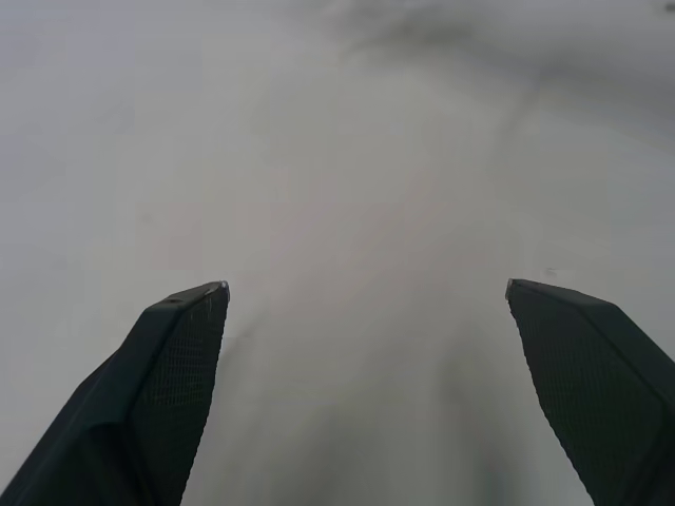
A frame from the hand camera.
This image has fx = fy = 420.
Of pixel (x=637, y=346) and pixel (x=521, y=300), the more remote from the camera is pixel (x=521, y=300).
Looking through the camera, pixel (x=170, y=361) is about 7cm away.
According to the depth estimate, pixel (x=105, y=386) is 6cm from the camera.
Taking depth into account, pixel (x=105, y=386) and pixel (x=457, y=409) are 11cm apart.
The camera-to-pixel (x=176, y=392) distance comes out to 7cm.
